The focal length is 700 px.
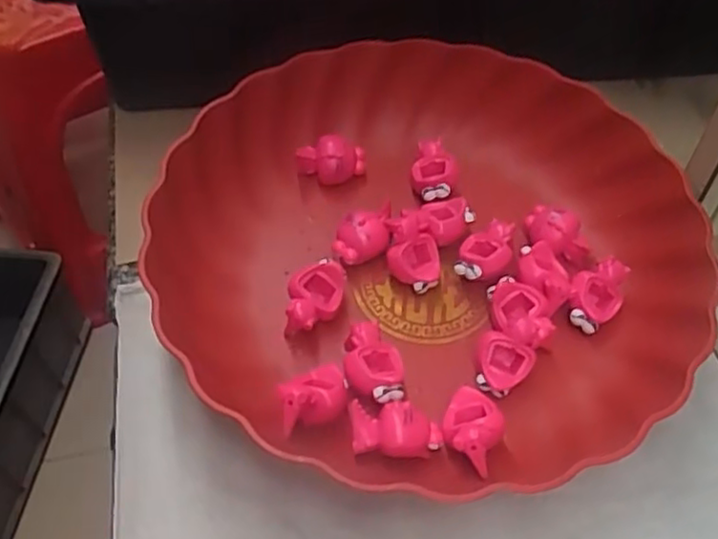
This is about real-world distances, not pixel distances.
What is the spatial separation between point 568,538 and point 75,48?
86.3 cm

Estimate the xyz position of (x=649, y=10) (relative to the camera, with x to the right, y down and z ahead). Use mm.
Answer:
(170, -151, 399)

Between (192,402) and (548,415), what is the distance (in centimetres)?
15.2

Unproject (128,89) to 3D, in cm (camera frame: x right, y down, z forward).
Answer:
(-12.9, -10.1, 40.0)

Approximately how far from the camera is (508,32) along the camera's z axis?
0.39 m

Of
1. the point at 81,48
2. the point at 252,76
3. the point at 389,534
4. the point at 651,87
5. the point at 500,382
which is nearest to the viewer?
the point at 389,534

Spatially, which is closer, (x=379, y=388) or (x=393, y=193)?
(x=379, y=388)

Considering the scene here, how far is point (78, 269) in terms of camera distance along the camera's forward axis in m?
1.19

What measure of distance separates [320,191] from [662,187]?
0.572 feet

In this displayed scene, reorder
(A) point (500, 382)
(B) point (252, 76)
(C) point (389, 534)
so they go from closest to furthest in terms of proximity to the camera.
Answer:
1. (C) point (389, 534)
2. (A) point (500, 382)
3. (B) point (252, 76)

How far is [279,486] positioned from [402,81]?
227 mm

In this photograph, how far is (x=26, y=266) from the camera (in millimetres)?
1069

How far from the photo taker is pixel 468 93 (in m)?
0.38

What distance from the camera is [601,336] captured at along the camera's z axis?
0.33m

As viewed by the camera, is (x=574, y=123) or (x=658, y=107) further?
(x=658, y=107)

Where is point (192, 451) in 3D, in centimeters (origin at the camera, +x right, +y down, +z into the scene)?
(-6.8, 7.5, 29.1)

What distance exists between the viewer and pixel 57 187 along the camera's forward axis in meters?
1.11

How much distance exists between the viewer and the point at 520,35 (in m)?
0.39

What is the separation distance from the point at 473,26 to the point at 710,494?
0.26m

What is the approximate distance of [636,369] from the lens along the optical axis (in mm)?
301

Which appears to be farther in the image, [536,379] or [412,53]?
[412,53]

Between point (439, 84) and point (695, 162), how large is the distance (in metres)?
0.14

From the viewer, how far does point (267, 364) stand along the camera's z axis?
12.12 inches
